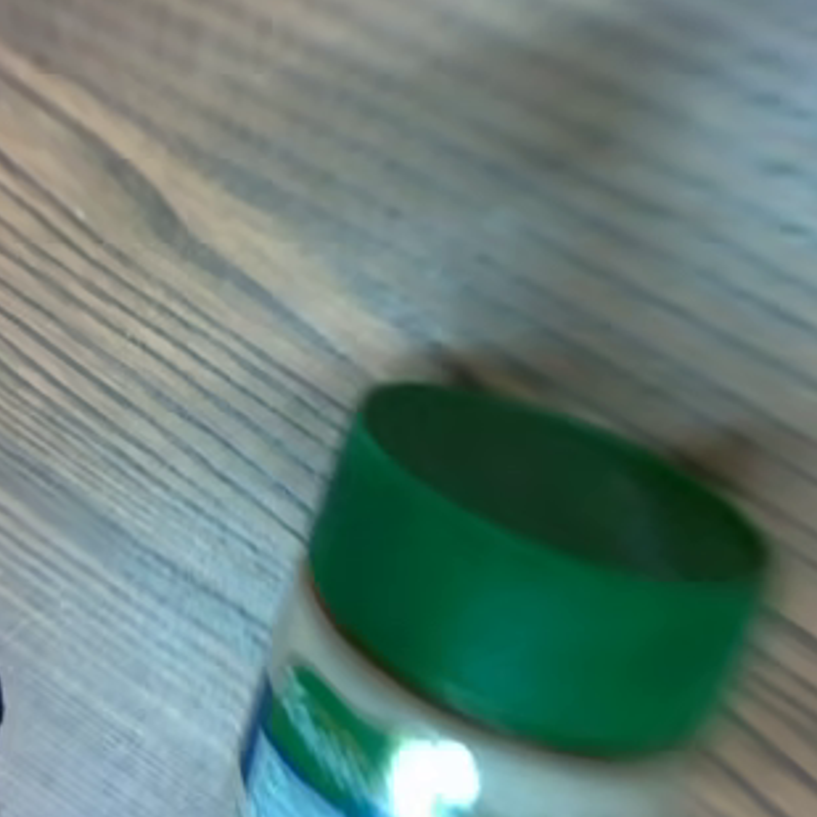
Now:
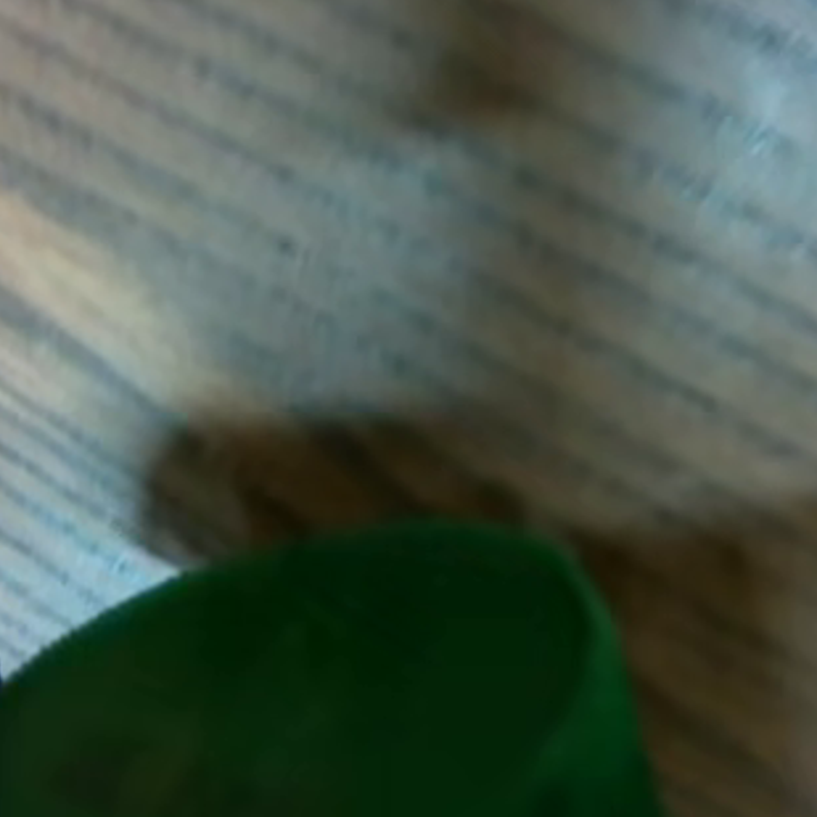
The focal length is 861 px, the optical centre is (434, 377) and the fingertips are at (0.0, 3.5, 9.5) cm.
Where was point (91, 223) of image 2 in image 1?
[265, 201]
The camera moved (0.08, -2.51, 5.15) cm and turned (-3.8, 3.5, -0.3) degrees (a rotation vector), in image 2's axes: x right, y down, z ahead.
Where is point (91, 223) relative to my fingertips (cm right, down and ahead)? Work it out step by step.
In image 1: (265, 201)
Lens distortion: small
Corrected for the turn = (265, 201) rotated by (3.8, -3.5, 0.3) degrees = (208, 137)
Shift in x = 208 − 91 = 117 px
Pixels from centre = 208 − 434 = -226 px
Depth = (focal length × move right − pixels from centre × move ahead) / shift = (861 × 0.08 − (-226) × 5.15) / 117 = (68.88 − (-1163.9)) / 117 = 1232.78 / 117 = 10.5 cm
Right of the camera = (x − centre x) × depth / focal length = (91 − 434) × 10.5 / 861 = -4.2 cm
Down from the camera = (y − centre y) × depth / focal length = (223 − 377) × 10.5 / 861 = -1.9 cm
Offset = (right, down, depth) − fingertips = (-4.2, -1.9, 10.5) − (0.0, 3.5, 9.5) = (-4.2, -5.4, 1.0) cm
Between the fingers? no
